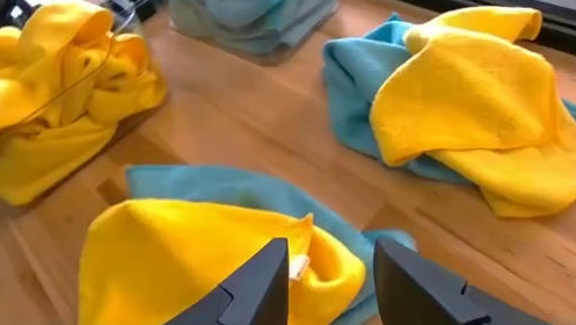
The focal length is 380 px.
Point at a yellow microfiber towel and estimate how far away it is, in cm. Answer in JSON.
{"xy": [467, 108], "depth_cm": 29.1}
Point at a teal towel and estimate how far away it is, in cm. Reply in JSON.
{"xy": [217, 183], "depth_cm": 33.4}
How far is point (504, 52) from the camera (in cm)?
28.8
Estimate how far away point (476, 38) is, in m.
0.287
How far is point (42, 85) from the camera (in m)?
0.355
